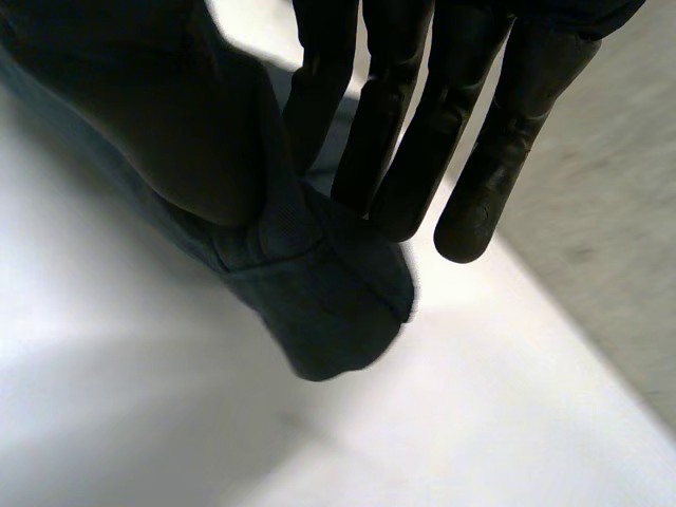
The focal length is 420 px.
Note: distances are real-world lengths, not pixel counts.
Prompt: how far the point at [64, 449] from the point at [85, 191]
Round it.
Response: approximately 13 centimetres

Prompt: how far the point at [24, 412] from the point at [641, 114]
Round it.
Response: approximately 66 centimetres

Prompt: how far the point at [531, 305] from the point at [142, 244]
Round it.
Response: approximately 47 centimetres

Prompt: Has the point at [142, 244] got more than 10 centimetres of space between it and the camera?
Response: yes

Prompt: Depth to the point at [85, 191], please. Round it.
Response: approximately 22 centimetres

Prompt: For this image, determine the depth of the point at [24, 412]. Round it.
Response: approximately 14 centimetres

